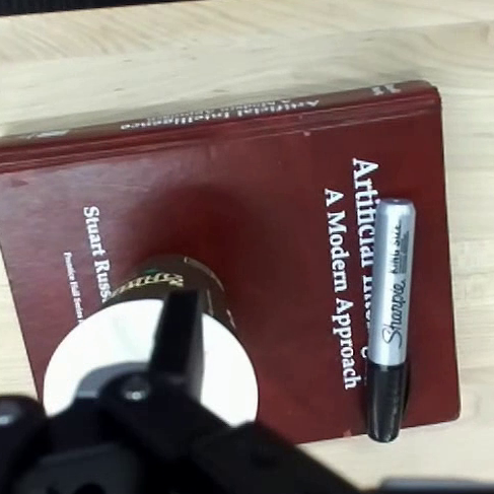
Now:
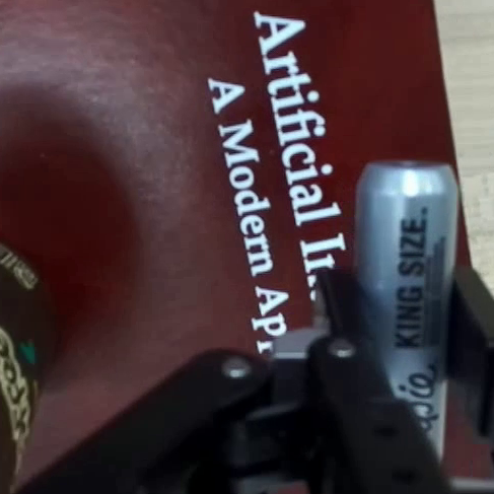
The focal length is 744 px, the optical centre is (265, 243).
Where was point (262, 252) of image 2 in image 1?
[341, 279]
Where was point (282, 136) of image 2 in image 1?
[359, 220]
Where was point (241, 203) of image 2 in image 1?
[334, 253]
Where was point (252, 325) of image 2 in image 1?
[331, 318]
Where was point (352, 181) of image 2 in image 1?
hidden
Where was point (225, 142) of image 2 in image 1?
[329, 221]
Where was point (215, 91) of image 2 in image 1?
[328, 195]
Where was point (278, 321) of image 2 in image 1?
[346, 317]
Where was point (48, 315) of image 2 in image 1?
[227, 305]
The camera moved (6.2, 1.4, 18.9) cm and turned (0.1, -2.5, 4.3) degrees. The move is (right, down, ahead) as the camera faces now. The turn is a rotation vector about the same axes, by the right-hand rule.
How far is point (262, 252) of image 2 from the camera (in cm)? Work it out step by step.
Match in image 1: (341, 279)
Lens distortion: small
With the camera's turn undone = (341, 279) rotated by (-0.1, 2.5, -4.3) degrees = (377, 273)
Parallax in x = 377 − 262 = 115 px
Pixels from centre = 377 − 265 = 112 px
Depth = (focal length × move right − pixels from centre × move ahead) / parallax = (744 × 6.2 − 112 × 18.9) / 115 = (4612.8 − 2116.8) / 115 = 2496 / 115 = 21.7 cm
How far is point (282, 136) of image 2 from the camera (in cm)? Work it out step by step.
Match in image 1: (359, 220)
Lens distortion: small
With the camera's turn undone = (359, 220) rotated by (-0.1, 2.5, -4.3) degrees = (390, 213)
Parallax in x = 390 − 282 = 108 px
Pixels from centre = 390 − 265 = 125 px
Depth = (focal length × move right − pixels from centre × move ahead) / parallax = (744 × 6.2 − 125 × 18.9) / 108 = (4612.8 − 2362.5) / 108 = 2250.3 / 108 = 20.8 cm
